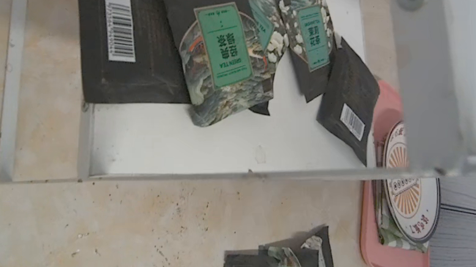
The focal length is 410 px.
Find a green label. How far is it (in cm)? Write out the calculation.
Position in the image: (219, 19)
Endpoints: (216, 6), (235, 82)
Span in pixels = sqrt((235 - 216)^2 + (82 - 6)^2) = 78 px
Physical span: about 4.8 cm
Depth = focal length * physical span / span in pixels = 410 * 4.8 / 78 = 25.2 cm
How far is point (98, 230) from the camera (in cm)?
36.8
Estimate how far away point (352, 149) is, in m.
0.366
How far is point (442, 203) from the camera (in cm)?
78.7
